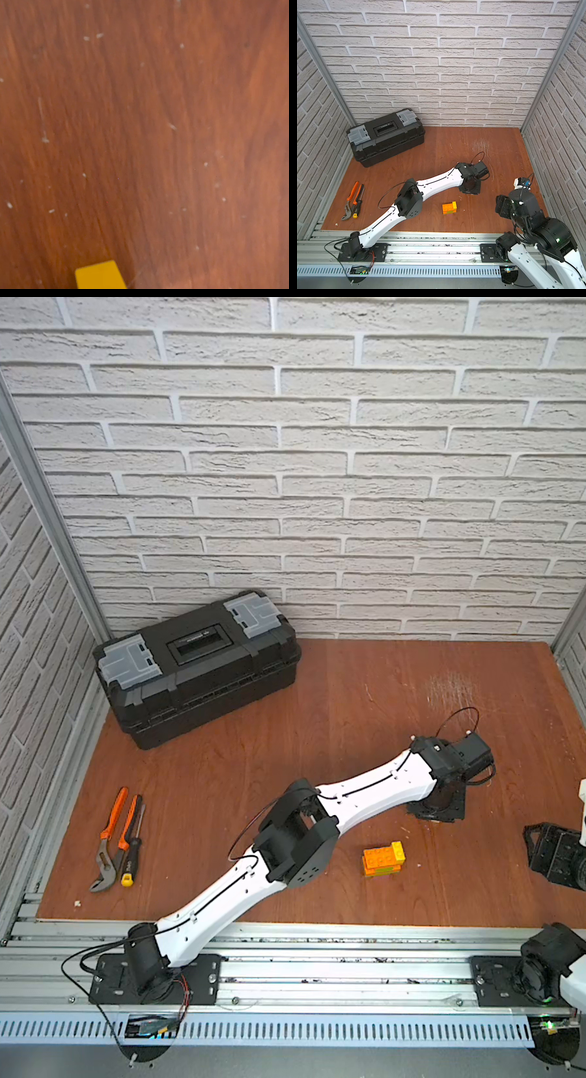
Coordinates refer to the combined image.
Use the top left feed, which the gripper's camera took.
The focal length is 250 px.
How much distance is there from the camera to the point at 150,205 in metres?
0.096

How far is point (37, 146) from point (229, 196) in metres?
0.079

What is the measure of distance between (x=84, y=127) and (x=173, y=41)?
40 mm

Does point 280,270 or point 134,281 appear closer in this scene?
point 134,281

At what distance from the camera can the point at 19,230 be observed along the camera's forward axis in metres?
0.078

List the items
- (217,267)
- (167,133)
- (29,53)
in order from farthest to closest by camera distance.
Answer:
(217,267)
(167,133)
(29,53)

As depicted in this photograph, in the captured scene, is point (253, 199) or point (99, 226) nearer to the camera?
point (99, 226)

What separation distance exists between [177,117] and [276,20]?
0.048 m

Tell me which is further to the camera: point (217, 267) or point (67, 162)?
point (217, 267)

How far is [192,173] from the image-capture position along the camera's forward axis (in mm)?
101

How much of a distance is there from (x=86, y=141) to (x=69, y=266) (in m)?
0.045

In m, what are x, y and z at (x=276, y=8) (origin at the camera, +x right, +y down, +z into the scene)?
(0.045, -0.044, 0.103)

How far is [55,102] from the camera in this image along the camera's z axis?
7.7cm

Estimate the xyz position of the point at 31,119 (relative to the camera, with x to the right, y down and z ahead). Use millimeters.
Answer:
(-36, -8, 75)

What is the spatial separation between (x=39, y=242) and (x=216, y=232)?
7.4 centimetres

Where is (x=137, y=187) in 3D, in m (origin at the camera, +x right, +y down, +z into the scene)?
(-0.003, 0.015, 0.093)

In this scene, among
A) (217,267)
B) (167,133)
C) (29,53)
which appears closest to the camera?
(29,53)

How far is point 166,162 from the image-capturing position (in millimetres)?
96

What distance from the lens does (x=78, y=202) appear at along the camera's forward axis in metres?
0.084

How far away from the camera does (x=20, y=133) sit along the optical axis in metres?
0.074

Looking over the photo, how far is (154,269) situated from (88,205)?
0.040 metres

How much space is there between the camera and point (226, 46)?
9.7cm

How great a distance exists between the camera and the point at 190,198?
0.336ft
